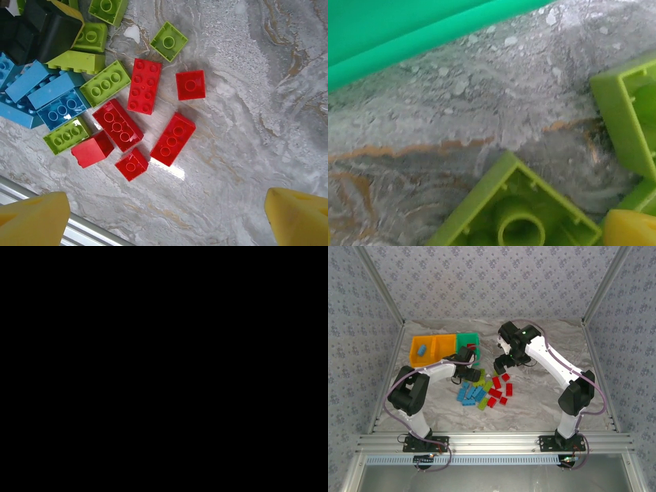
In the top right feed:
Question: How far is the green bin located at x=362, y=0 displaced sideways from the gripper fingers in mm? Count right as positive.
Answer: -21

Question: State the up/down offset of the green bin located at x=362, y=0 from the gripper's pointing line in the gripper's own frame. I need it in mm. Positive means down.
Answer: -65

